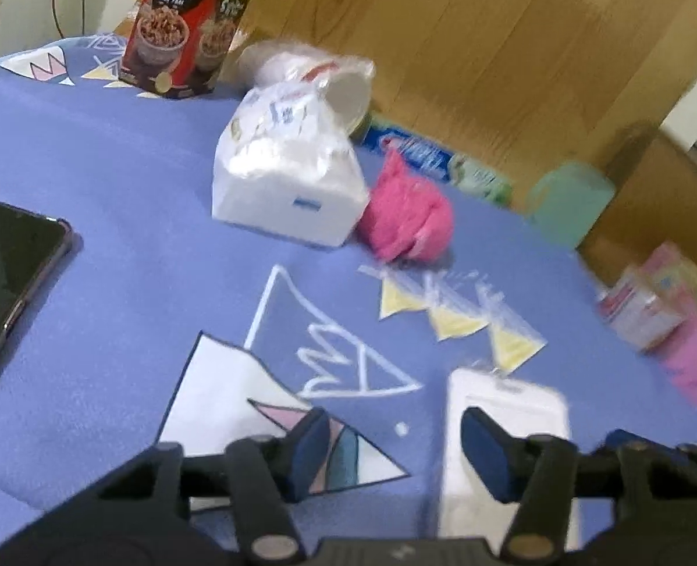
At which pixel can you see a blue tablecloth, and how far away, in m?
[101,162], 0.241 m

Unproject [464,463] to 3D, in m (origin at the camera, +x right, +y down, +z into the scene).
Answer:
(0.049, 0.078, 0.171)

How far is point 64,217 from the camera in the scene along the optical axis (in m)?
0.193

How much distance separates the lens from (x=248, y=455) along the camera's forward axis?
0.293 feet

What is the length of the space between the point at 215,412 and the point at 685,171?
67.6cm

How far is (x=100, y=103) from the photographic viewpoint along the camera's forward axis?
307mm

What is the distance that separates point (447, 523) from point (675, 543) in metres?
0.117

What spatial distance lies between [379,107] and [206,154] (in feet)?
1.012

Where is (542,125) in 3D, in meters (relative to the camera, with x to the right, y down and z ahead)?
(0.257, -0.221, 0.522)

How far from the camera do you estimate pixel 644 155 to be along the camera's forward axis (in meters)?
0.491

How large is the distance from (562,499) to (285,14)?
58.1 centimetres

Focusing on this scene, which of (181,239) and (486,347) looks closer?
(181,239)

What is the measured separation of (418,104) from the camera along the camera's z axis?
0.532 meters

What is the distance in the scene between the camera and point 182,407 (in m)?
0.149

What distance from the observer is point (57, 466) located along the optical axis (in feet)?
0.364

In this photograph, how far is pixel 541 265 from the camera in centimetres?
41.0

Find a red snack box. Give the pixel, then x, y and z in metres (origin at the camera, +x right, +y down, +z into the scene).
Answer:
[194,10], at (-0.149, -0.251, 0.324)

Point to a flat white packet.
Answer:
(507, 412)

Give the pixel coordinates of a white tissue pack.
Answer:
[287,179]

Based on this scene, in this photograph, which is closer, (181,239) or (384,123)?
(181,239)

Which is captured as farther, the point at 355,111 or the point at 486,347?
the point at 355,111
